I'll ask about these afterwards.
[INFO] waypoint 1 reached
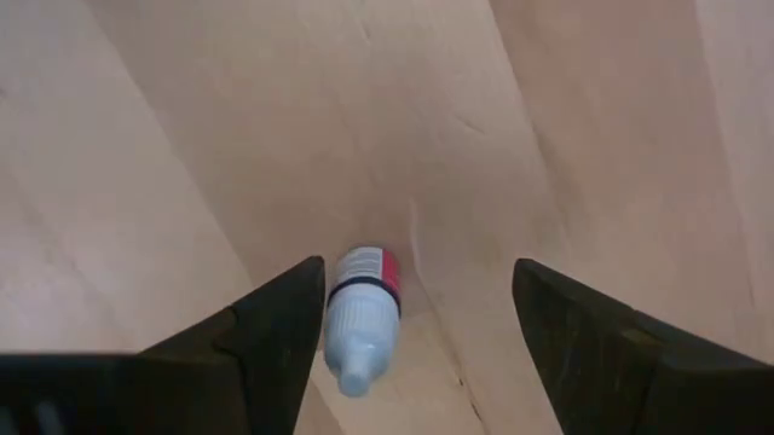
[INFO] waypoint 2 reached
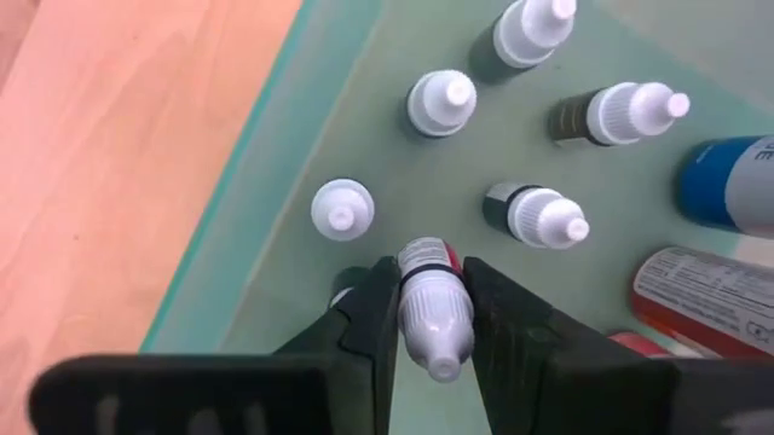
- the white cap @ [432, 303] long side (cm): 2.4
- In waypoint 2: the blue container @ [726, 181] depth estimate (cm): 13.3
